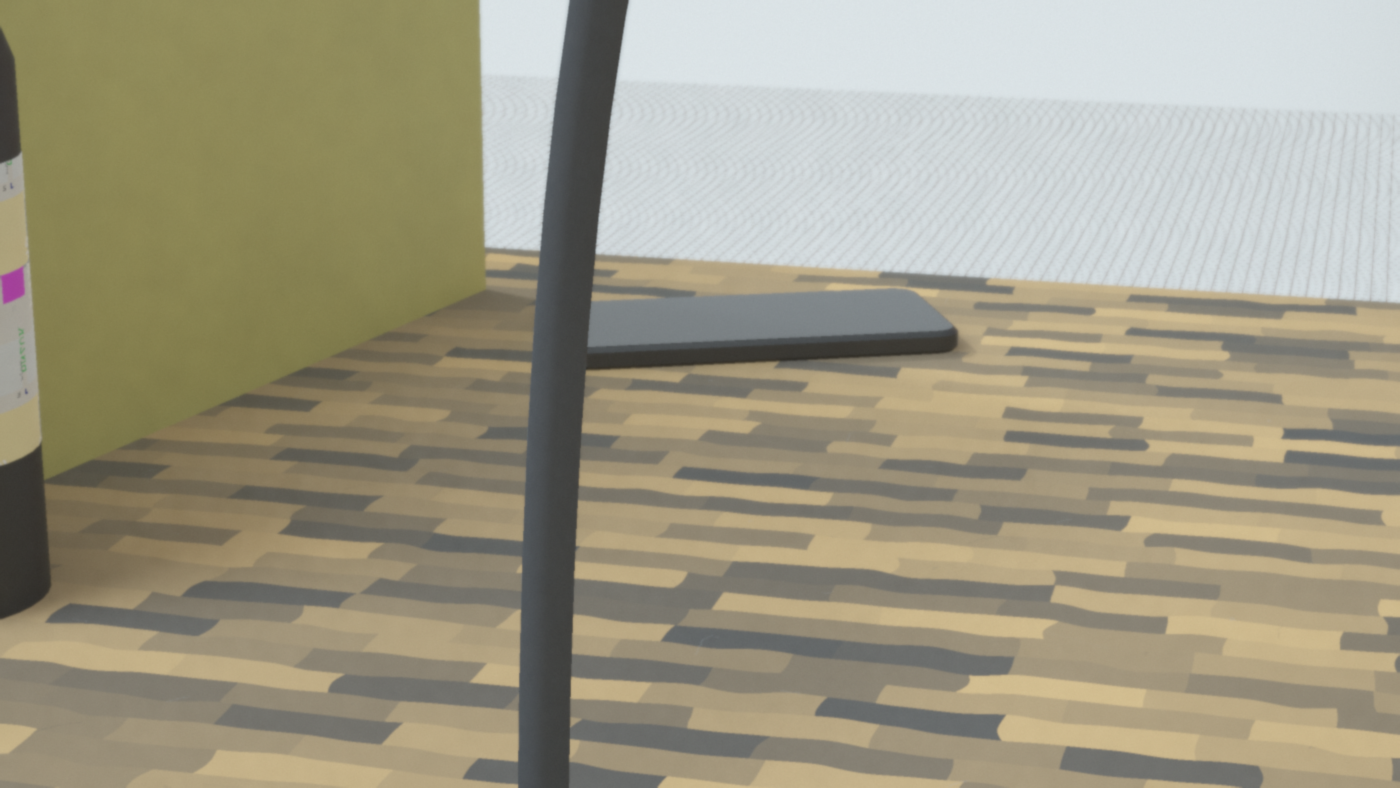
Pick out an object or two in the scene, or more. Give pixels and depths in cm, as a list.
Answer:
- phone [764, 328]: 91.6 cm

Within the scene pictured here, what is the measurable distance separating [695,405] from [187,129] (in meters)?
0.18

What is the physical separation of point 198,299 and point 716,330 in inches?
7.19

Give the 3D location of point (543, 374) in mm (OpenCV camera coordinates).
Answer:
(-24, -3, 399)

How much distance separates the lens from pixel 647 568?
0.70 m

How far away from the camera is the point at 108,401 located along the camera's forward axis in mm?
799

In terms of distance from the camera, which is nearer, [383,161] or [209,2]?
[209,2]

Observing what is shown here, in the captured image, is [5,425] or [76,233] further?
[76,233]

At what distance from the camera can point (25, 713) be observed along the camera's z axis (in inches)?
23.86

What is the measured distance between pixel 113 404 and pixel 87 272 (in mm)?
44

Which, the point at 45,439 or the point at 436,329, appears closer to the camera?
the point at 45,439

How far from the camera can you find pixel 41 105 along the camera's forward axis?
29.69 inches

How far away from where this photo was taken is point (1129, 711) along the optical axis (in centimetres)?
60.9

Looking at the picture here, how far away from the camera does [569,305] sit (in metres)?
0.39

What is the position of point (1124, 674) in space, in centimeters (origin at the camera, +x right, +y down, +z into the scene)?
(10.2, 6.7, 63.1)

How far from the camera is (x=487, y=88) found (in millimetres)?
5390

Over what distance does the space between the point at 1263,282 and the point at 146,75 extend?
311.9cm

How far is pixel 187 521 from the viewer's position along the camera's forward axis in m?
0.74
